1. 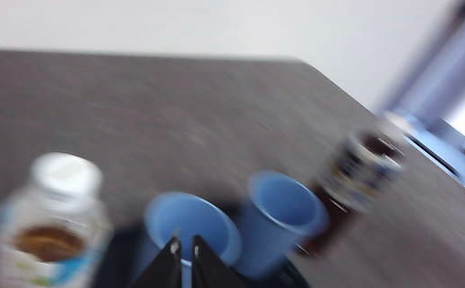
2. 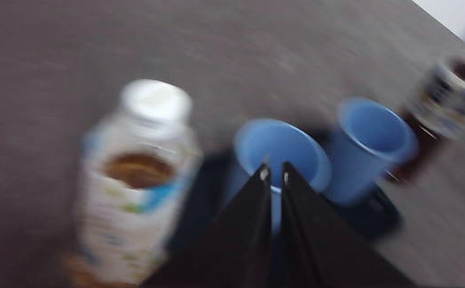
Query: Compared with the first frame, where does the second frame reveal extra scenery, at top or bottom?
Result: bottom
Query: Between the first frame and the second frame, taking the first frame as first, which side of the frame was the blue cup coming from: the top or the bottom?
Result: the bottom
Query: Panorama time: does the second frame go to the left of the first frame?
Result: yes
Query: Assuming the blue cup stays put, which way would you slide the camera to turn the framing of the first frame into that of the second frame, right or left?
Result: left
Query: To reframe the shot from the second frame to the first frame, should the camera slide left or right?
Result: right
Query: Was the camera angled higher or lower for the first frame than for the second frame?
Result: higher
